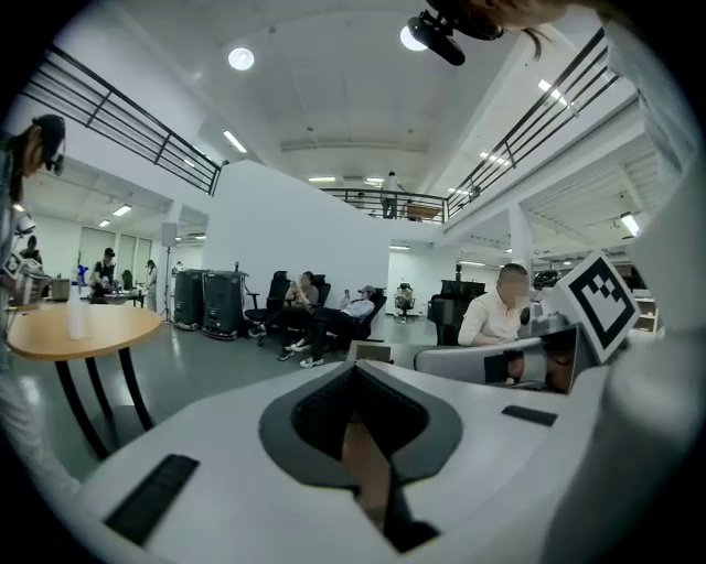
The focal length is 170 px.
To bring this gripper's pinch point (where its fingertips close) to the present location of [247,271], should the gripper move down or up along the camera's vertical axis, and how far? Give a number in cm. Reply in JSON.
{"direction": "up", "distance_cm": 23.8}

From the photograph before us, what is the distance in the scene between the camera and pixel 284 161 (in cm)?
598.3

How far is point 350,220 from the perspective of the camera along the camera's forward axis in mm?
2853

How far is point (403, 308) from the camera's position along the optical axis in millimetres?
5026

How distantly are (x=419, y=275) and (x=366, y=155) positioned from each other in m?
5.231

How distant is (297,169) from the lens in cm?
679.0

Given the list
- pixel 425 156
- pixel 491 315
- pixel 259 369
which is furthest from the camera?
pixel 425 156

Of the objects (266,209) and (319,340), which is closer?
(319,340)

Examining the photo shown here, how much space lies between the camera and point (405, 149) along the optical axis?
5204 mm

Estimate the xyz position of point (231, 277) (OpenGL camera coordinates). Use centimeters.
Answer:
(-192.8, 6.5, -225.6)

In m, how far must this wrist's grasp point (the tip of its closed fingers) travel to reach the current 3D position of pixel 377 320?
2.808

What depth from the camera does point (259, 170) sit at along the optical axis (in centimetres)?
300.3

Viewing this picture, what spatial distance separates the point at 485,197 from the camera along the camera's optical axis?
234.0cm

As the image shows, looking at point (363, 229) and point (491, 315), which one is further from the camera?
point (363, 229)

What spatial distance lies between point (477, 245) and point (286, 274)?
5133mm

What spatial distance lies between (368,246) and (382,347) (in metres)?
2.560

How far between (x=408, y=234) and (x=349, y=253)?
245.5 centimetres

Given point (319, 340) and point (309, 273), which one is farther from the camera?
point (309, 273)

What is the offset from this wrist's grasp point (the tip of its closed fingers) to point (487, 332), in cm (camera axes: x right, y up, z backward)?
(81.4, -26.4, -74.1)

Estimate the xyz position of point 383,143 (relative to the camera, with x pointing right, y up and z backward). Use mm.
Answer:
(1082, 5191, -5170)

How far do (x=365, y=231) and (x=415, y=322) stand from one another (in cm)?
329.3

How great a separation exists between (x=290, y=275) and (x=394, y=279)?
3701mm

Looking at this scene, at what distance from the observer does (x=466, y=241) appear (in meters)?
4.283

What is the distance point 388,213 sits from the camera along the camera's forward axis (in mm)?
4808

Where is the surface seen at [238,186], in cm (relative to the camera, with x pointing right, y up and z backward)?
(-259.0, 212.5, -299.3)

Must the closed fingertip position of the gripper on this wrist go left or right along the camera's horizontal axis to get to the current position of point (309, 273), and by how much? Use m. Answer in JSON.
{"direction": "left", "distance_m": 0.718}

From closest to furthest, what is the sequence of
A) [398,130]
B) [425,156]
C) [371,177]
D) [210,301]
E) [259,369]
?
[259,369] < [210,301] < [398,130] < [425,156] < [371,177]
